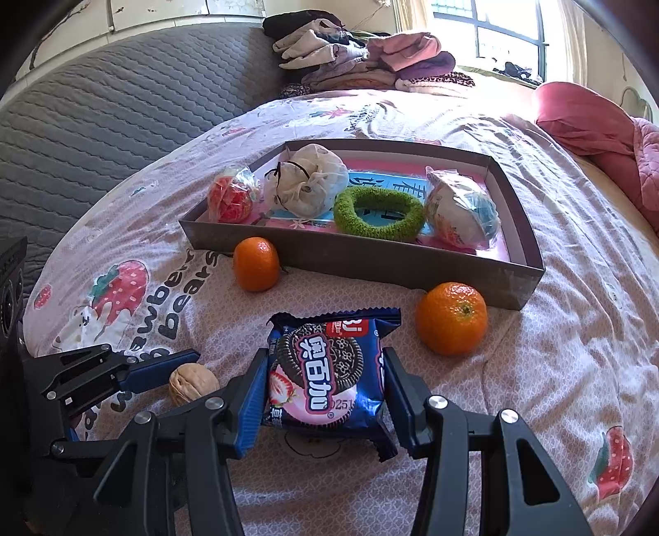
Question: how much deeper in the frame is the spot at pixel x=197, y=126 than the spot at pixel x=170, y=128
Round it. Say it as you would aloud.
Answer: Four inches

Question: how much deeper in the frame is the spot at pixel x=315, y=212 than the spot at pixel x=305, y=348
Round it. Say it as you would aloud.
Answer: Four inches

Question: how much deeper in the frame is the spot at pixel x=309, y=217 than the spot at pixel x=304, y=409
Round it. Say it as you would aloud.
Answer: Five inches

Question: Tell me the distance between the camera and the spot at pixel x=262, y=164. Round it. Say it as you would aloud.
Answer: Twelve inches

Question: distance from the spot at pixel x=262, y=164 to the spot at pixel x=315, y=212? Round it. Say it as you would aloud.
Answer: Six inches

